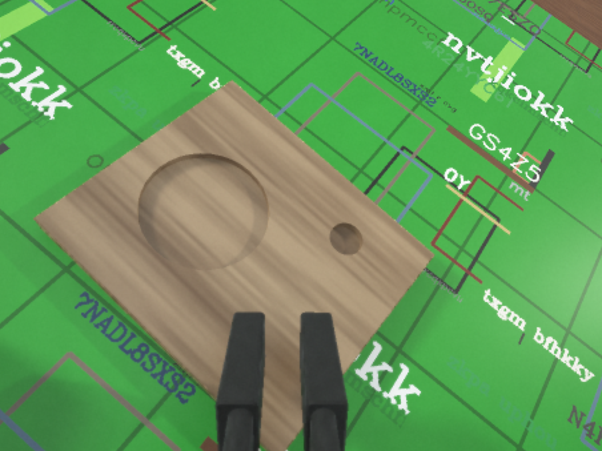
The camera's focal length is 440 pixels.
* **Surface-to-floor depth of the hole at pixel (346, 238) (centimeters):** 0.4 cm
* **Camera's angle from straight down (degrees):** 28°
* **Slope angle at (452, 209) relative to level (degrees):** 0°
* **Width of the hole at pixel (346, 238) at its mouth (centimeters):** 1.3 cm
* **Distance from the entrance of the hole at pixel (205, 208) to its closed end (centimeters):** 0.3 cm
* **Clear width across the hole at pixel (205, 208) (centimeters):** 4.8 cm
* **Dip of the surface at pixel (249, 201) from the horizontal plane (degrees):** 0°
